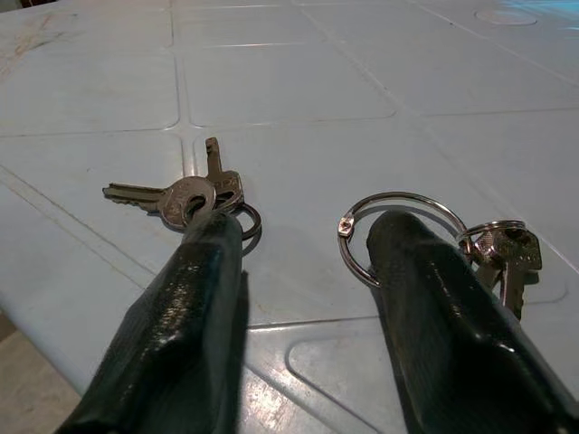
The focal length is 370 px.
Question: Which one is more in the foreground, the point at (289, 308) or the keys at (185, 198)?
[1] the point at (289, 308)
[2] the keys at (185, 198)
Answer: 1

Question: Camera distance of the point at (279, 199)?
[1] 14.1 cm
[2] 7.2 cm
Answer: 1

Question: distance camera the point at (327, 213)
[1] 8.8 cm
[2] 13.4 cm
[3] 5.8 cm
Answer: 2

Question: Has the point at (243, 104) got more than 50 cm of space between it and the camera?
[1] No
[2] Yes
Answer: 1

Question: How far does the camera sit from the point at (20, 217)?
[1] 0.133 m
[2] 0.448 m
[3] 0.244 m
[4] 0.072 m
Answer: 1

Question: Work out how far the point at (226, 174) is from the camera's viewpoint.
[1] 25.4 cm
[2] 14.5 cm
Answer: 2

